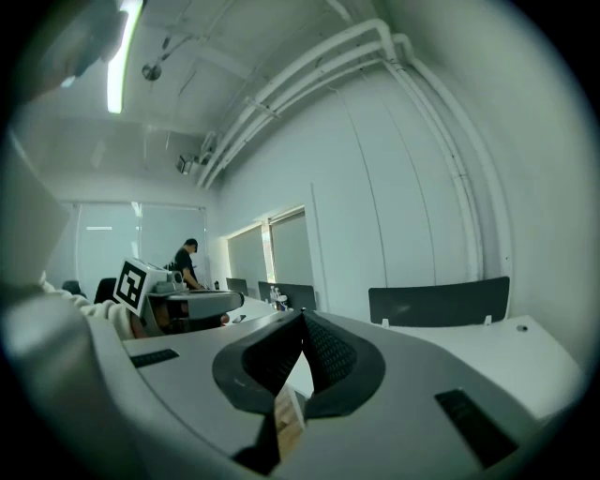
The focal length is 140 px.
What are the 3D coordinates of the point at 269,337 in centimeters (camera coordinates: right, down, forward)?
(-1.7, 5.3, 6.6)

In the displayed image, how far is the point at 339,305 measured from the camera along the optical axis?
1.04 meters

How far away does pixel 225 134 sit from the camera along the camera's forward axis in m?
1.48

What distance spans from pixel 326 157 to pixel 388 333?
1.31 m

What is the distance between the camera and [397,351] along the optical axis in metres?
0.05

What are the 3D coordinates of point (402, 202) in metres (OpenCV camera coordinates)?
(0.634, -0.234, 0.770)

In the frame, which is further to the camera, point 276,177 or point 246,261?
point 246,261

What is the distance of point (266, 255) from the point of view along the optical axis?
5.993ft

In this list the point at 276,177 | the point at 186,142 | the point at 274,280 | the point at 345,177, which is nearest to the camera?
the point at 345,177

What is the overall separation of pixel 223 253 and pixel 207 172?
155.2 centimetres

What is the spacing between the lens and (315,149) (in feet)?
3.89

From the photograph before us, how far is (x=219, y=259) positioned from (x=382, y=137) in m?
3.04

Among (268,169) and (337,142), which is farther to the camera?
(268,169)

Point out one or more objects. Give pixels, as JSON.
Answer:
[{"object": "person", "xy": [187, 263]}]

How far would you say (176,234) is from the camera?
2115 millimetres

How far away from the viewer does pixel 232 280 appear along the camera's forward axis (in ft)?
7.01

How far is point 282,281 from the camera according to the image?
1.64m

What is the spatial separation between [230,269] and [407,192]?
2.96 meters
